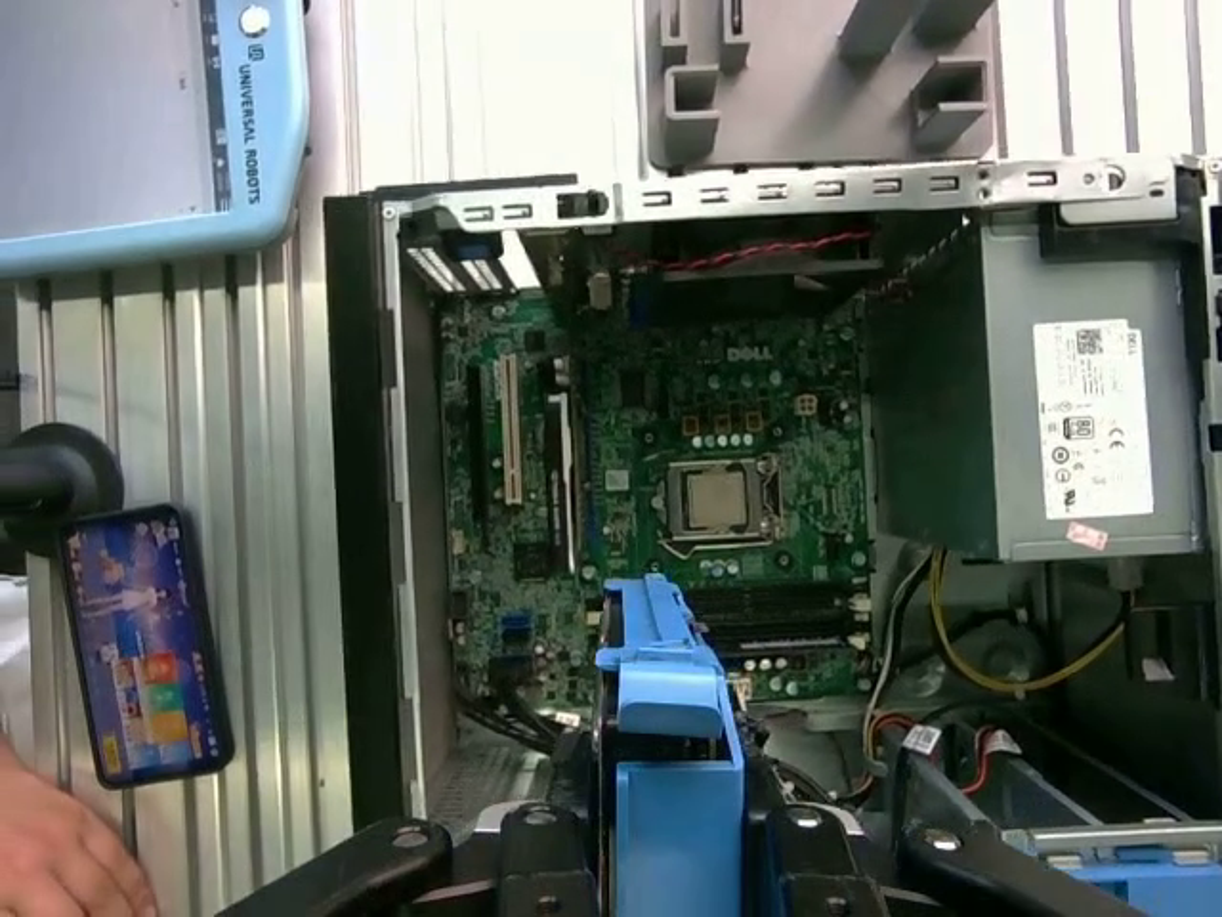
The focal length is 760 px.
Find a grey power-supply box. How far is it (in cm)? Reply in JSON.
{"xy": [1033, 381], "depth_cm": 29.8}
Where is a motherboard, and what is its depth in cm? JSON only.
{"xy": [625, 444], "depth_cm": 44.1}
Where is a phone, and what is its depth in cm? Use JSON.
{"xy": [134, 583], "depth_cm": 45.2}
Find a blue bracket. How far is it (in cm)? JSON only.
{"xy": [676, 807], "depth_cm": 12.4}
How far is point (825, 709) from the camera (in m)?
0.444
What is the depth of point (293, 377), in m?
0.464
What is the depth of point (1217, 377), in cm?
28.6
